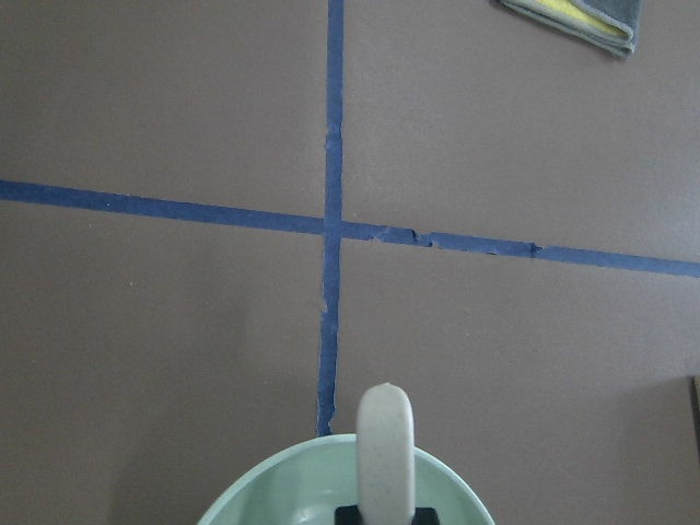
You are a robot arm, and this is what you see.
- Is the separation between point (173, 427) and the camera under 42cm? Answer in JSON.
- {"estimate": true}
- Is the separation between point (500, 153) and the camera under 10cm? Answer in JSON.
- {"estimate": false}
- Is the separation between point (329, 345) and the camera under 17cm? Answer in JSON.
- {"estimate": false}
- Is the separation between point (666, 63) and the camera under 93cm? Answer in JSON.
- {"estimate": true}
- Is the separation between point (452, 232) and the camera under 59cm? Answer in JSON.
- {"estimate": true}
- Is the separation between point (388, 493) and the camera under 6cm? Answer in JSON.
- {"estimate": false}
